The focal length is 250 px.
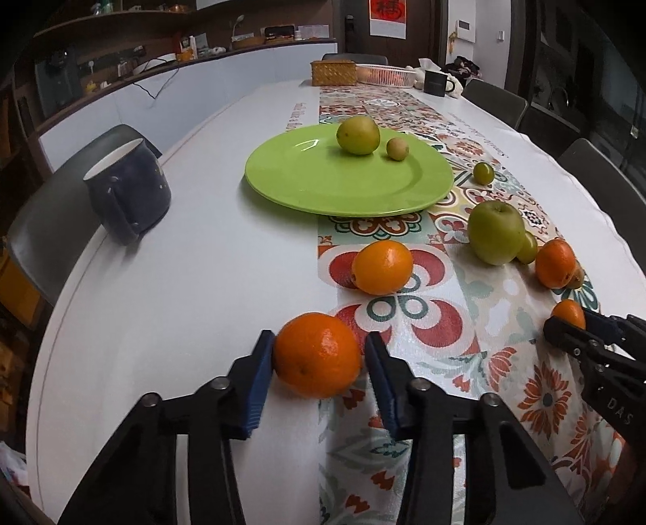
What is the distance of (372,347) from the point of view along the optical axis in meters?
0.105

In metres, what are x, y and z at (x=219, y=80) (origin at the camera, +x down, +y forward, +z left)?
(-1.423, 1.289, 0.737)

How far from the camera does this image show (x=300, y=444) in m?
0.101

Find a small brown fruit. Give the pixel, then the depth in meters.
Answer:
(398, 149), 0.243 meters

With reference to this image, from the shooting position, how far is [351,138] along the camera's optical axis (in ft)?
0.790

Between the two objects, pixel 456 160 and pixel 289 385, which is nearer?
pixel 289 385

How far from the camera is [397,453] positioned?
95 mm

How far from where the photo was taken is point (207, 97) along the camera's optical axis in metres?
1.202

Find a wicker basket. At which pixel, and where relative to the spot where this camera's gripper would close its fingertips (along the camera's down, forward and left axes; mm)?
[334,72], offset (-727, 514, -48)

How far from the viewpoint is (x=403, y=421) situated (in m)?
0.065

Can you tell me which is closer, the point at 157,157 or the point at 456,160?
the point at 456,160

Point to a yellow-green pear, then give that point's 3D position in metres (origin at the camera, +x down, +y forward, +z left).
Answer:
[357,135], at (-0.151, 0.237, -0.041)

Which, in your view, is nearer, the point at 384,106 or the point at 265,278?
the point at 265,278

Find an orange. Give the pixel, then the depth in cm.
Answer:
(318, 354), 9.5 cm

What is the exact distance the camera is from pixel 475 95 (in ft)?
2.105

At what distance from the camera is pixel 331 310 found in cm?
14.9

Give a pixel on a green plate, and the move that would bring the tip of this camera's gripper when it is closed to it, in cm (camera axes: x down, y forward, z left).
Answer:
(323,177), offset (-13.2, 10.6, -0.3)

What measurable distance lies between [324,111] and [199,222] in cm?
37.9

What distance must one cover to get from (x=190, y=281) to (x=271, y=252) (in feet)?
0.218

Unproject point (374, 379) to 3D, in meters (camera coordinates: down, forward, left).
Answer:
(0.045, 0.098, -0.023)

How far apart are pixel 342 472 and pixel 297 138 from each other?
335 mm

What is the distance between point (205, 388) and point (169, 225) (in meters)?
0.202

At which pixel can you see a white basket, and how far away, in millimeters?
[385, 74], 654 millimeters
